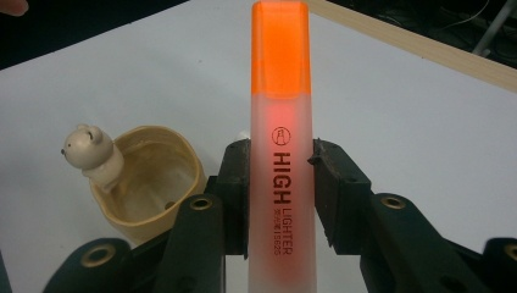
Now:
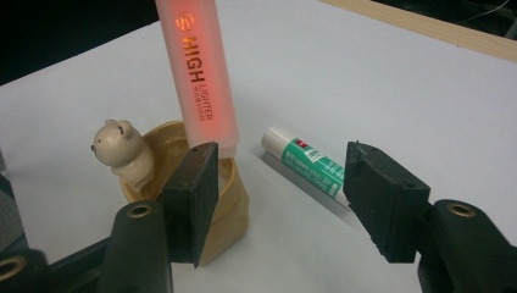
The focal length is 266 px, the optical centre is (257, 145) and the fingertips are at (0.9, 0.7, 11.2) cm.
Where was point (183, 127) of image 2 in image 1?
[154, 131]
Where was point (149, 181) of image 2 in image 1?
[118, 182]
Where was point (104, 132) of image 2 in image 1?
[73, 137]
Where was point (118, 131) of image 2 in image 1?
[88, 136]
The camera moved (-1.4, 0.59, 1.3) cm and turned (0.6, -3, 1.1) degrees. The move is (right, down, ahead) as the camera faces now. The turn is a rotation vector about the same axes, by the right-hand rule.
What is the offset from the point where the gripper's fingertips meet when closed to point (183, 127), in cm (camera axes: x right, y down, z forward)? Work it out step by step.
In image 1: (154, 131)
Lens distortion: small, but the parallax is too slight for a reliable depth
Estimated depth: about 18.1 cm
Right of the camera = (x - centre x) * depth / focal length = (183 - 257) * 18.1 / 266 = -5.0 cm
Down from the camera = (y - centre y) * depth / focal length = (127 - 145) * 18.1 / 266 = -1.2 cm
From the fingertips = (right, down, depth) - fingertips = (-5.0, -1.2, 18.1) - (0.9, 0.7, 11.2) = (-5.9, -1.9, 6.9) cm
Would the fingertips close on that exact spot? no
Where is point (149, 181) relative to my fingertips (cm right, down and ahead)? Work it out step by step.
In image 1: (118, 182)
Lens distortion: small, but the parallax is too slight for a reliable depth
Estimated depth: about 16.3 cm
Right of the camera = (x - centre x) * depth / focal length = (149 - 257) * 16.3 / 266 = -6.6 cm
Down from the camera = (y - centre y) * depth / focal length = (181 - 145) * 16.3 / 266 = 2.2 cm
From the fingertips = (right, down, depth) - fingertips = (-6.6, 2.2, 16.3) - (0.9, 0.7, 11.2) = (-7.5, 1.5, 5.1) cm
Would the fingertips close on that exact spot? no
